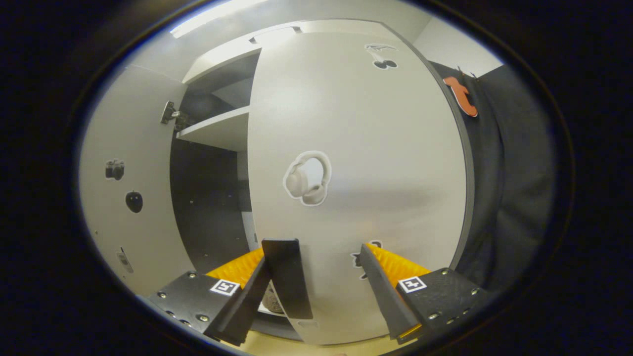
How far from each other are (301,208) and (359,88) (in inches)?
5.87

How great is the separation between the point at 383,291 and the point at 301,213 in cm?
10.0

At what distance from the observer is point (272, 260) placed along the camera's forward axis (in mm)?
120

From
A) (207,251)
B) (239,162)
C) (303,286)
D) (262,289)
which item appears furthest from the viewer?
(239,162)

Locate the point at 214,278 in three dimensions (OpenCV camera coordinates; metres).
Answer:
(-0.067, 0.072, 0.069)

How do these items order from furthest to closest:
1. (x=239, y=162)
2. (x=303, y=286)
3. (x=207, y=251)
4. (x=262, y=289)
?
(x=239, y=162) → (x=207, y=251) → (x=303, y=286) → (x=262, y=289)

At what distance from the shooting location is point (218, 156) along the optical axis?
40.8cm

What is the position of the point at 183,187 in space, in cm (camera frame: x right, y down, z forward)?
(-30.7, 1.5, 26.9)

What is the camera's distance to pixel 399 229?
133 mm

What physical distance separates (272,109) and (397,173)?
14.2 centimetres

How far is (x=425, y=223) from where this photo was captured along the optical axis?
131 millimetres

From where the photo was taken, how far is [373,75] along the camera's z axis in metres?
0.133

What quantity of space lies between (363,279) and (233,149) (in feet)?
1.706

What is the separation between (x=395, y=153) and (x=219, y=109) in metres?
0.489

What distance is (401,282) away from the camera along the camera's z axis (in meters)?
0.068

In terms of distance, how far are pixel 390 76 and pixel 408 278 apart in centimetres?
22.2

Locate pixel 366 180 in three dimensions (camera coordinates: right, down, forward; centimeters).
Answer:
(4.4, -0.2, 13.5)

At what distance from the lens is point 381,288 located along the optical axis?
0.079 meters

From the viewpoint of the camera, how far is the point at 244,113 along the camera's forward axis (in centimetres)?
21.8

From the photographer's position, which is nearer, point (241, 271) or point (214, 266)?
point (241, 271)

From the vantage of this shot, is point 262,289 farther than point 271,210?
No

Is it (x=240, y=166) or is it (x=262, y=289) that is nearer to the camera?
(x=262, y=289)

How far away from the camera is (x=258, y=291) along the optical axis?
0.083 metres
